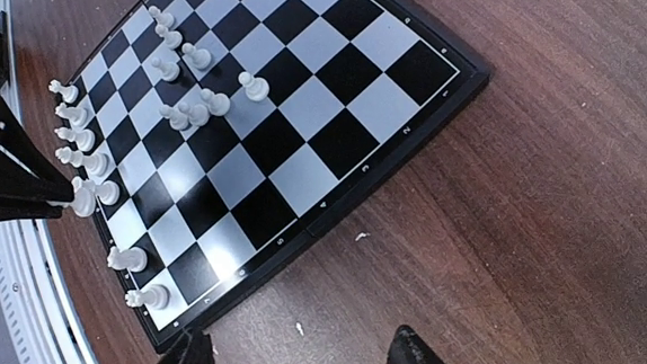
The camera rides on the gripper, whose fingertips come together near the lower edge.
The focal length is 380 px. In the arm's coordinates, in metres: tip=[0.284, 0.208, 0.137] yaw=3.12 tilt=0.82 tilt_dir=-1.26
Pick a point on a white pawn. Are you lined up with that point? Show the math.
White pawn: pixel (257, 87)
Where the gripper would land if lowered vertically: (372, 305)
Error right in the image ≈ -0.061 m
Error up in the image ≈ 0.139 m
Image right, in the arm's axes = (cos(yaw), sin(yaw)) = (cos(3.12), sin(3.12)) = (-1.000, 0.022)
Image up, in the arm's axes = (-sin(yaw), cos(yaw)) = (-0.022, -1.000)
Move = error right × image right + error up × image up = -0.061 × (-1.000, 0.022) + 0.139 × (-0.022, -1.000) = (0.058, -0.140) m
Goal = tip + move = (0.284, 0.208) + (0.058, -0.140) = (0.342, 0.068) m
Distance to move = √(0.058² + (-0.140)²) = 0.152 m
Lined up (within 0.02 m)? 0.152 ≥ 0.02, so no
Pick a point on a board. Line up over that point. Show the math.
Board: pixel (224, 200)
Where the gripper would land if lowered vertically: (372, 305)
Error right in the image ≈ -0.086 m
Error up in the image ≈ 0.068 m
Image right, in the arm's axes = (cos(yaw), sin(yaw)) = (cos(3.12), sin(3.12)) = (-1.000, 0.022)
Image up, in the arm's axes = (-sin(yaw), cos(yaw)) = (-0.022, -1.000)
Move = error right × image right + error up × image up = -0.086 × (-1.000, 0.022) + 0.068 × (-0.022, -1.000) = (0.085, -0.070) m
Goal = tip + move = (0.284, 0.208) + (0.085, -0.070) = (0.369, 0.138) m
Distance to move = √(0.085² + (-0.070)²) = 0.110 m
Lined up already (within 0.02 m)? 0.110 ≥ 0.02, so no
